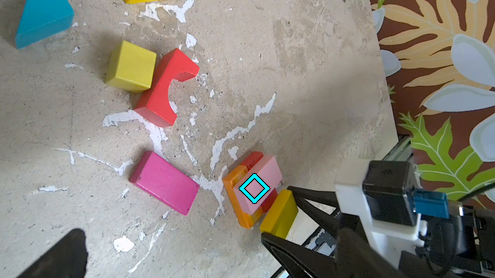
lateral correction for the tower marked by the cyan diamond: 4.8 cm right
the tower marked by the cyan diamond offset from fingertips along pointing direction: 13.9 cm
